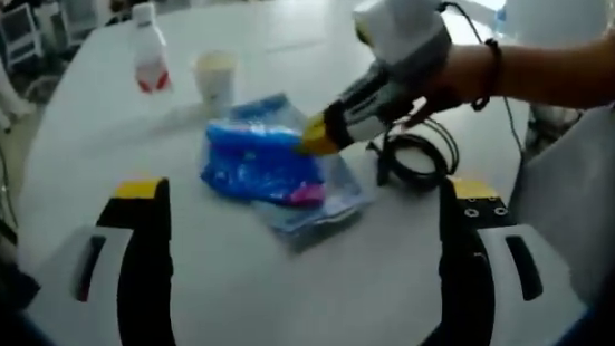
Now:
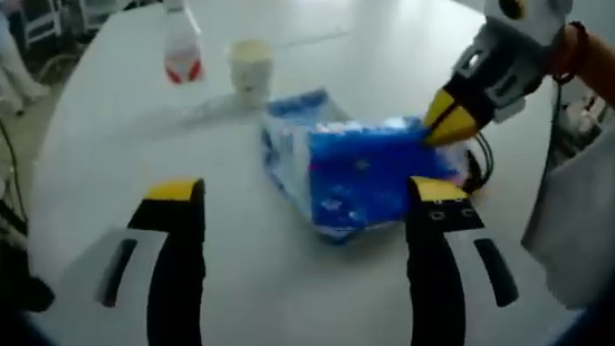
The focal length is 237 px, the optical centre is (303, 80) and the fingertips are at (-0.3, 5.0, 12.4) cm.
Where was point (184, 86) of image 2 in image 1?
[153, 95]
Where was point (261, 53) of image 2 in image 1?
[224, 63]
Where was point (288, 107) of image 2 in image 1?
[249, 112]
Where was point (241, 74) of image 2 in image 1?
[207, 83]
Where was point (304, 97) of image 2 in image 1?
[264, 102]
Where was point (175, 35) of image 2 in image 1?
[144, 47]
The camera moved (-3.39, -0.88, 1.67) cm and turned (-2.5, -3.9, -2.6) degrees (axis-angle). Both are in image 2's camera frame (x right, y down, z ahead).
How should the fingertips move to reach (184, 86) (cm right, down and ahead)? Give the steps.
In image 1: (153, 95)
Lens distortion: too large to triangulate
Estimated depth ≈ 26.6 cm
Right of the camera ≈ -14.6 cm
Down from the camera ≈ 0.7 cm
From the fingertips = (right, down, depth) - fingertips = (-14.6, 0.7, 26.6) - (-0.3, 5.0, 12.4) = (-14.3, -4.3, 14.2) cm
Is that point where the fingertips would close? no
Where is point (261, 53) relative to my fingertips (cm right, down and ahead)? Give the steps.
In image 1: (224, 63)
Lens distortion: too large to triangulate
Estimated depth ≈ 32.3 cm
Right of the camera = (x - centre x) * depth / focal length = (261 - 303) * 32.3 / 237 = -5.7 cm
Down from the camera = (y - centre y) * depth / focal length = (53 - 80) * 32.3 / 237 = -3.7 cm
From the fingertips = (right, down, depth) - fingertips = (-5.7, -3.7, 32.3) - (-0.3, 5.0, 12.4) = (-5.4, -8.7, 19.9) cm
Is that point where the fingertips would close? no
